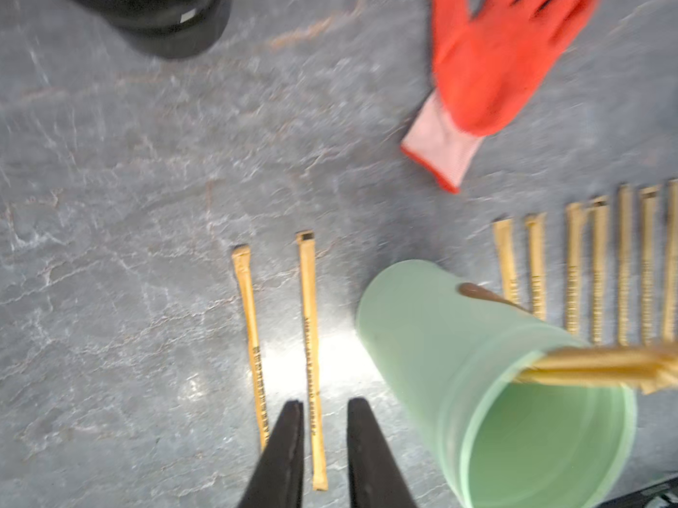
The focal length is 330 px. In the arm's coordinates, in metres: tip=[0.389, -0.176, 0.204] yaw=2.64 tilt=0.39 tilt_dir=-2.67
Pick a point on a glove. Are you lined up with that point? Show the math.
Glove: at (497, 51)
Spot straight below the gripper: (269, 263)
Gap right in the image ≈ 0.196 m
Gap up in the image ≈ 0.167 m
Image right, in the arm's axes = (cos(yaw), sin(yaw)) = (cos(2.64), sin(2.64)) = (-0.877, 0.481)
Image up, in the arm's axes = (-sin(yaw), cos(yaw)) = (-0.481, -0.877)
Move = gap right × image right + gap up × image up = 0.196 × (-0.877, 0.481) + 0.167 × (-0.481, -0.877) = (-0.252, -0.052) m
Goal = tip + move = (0.389, -0.176) + (-0.252, -0.052) = (0.137, -0.228) m
Length of the move = √((-0.252)² + (-0.052)²) = 0.257 m
Lined up (within 0.02 m)? 0.257 ≥ 0.02, so no
